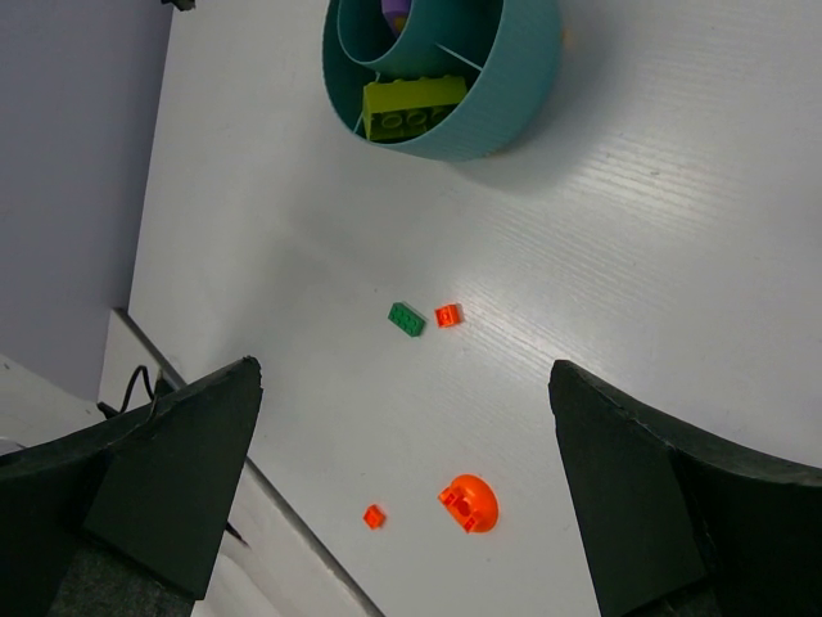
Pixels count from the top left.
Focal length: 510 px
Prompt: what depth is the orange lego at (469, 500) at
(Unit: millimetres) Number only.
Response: 400

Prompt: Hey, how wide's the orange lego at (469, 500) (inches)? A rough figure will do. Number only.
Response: 2

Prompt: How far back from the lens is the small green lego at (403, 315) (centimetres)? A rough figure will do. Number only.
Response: 43

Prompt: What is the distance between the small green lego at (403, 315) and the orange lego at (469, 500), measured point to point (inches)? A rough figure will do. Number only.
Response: 6

